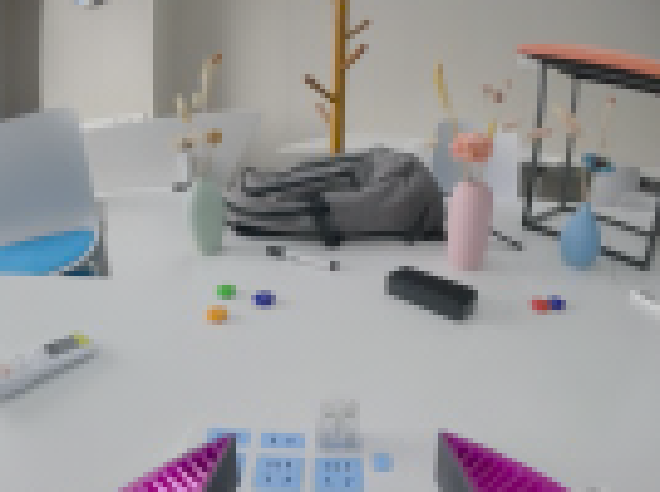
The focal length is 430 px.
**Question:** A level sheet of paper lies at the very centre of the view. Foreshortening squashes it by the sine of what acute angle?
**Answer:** 20 deg

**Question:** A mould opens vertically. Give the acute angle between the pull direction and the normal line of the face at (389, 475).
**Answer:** 1 deg

